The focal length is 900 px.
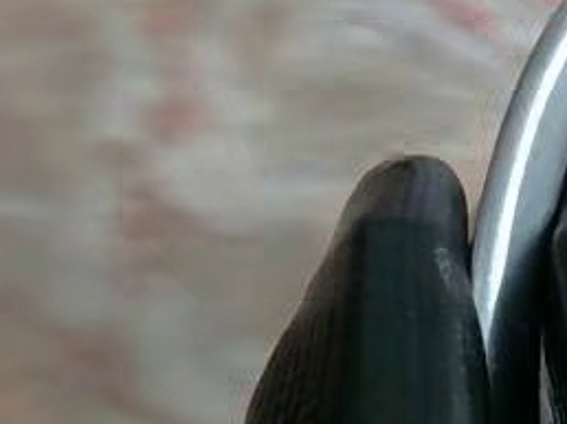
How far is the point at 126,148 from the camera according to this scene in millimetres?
341

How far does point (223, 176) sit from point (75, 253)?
6.9cm

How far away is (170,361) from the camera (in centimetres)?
27.7

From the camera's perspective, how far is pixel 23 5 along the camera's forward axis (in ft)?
1.280

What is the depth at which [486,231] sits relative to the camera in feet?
0.260

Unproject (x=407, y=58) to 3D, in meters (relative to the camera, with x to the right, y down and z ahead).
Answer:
(0.064, -0.079, 0.454)

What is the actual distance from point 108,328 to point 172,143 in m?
0.093

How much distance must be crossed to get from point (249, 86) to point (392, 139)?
0.067 meters

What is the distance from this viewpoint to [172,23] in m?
0.413

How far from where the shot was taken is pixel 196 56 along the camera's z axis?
0.399 metres

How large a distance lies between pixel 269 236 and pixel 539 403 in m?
0.253

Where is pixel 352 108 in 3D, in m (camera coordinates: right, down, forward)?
(0.031, -0.047, 0.403)

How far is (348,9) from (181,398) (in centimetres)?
26.9

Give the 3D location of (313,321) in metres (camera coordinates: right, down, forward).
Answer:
(0.002, 0.008, 0.070)

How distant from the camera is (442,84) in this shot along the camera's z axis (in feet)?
1.460

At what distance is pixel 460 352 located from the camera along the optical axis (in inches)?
2.48

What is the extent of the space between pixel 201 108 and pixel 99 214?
7.7 cm

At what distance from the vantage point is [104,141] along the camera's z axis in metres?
0.340
